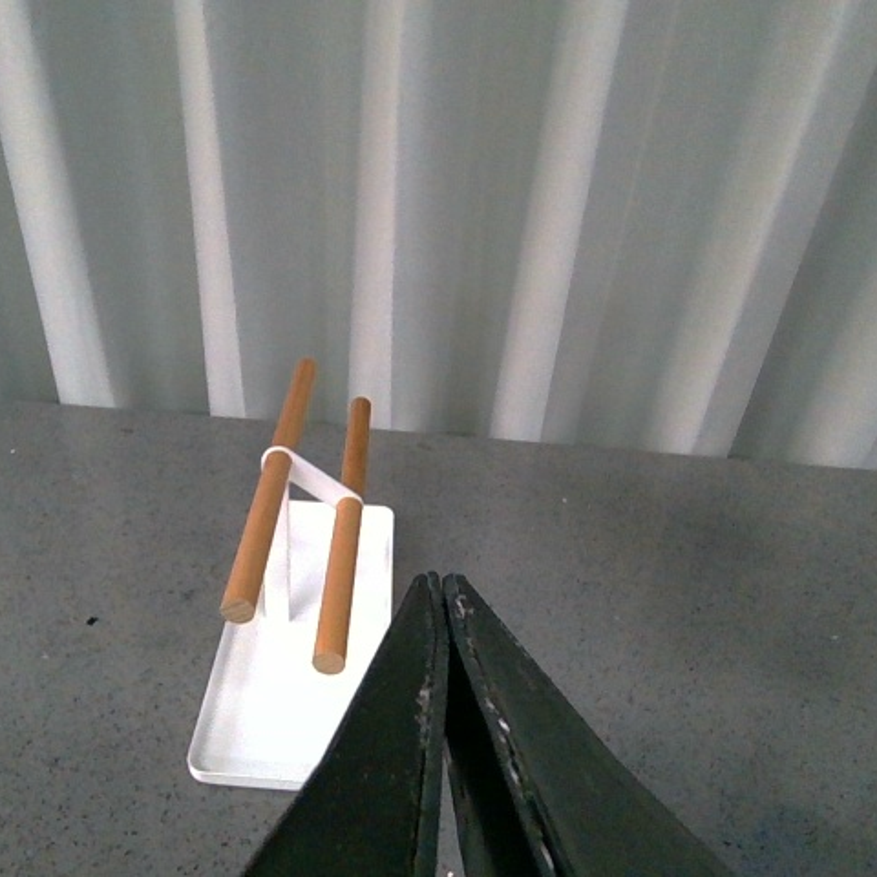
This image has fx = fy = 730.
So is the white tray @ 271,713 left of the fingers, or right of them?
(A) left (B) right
A
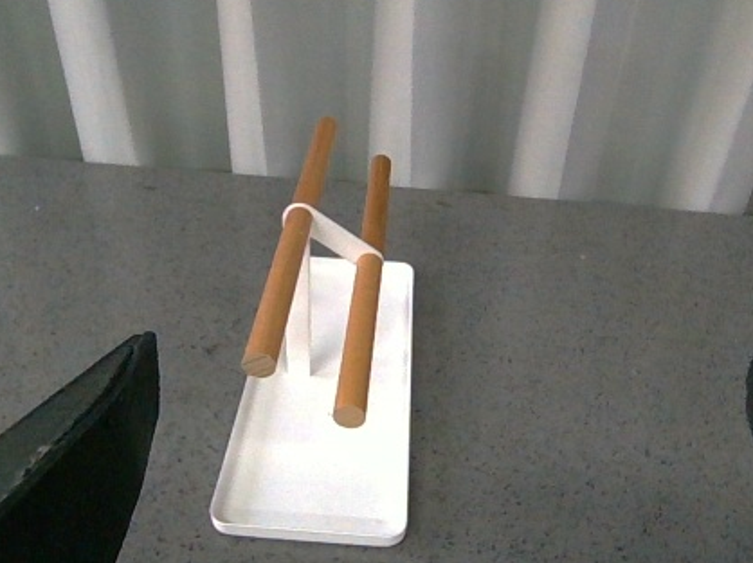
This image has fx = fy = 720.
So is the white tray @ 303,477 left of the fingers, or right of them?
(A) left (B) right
A
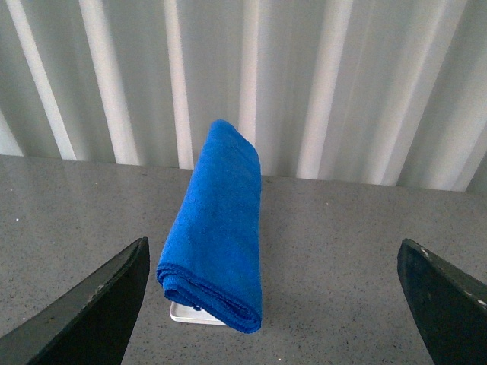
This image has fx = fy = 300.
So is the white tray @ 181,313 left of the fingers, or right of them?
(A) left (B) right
A
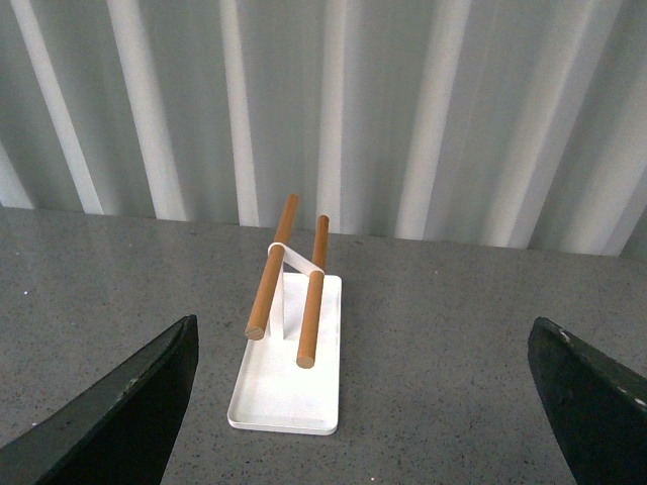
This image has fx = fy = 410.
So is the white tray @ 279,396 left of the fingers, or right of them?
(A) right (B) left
B
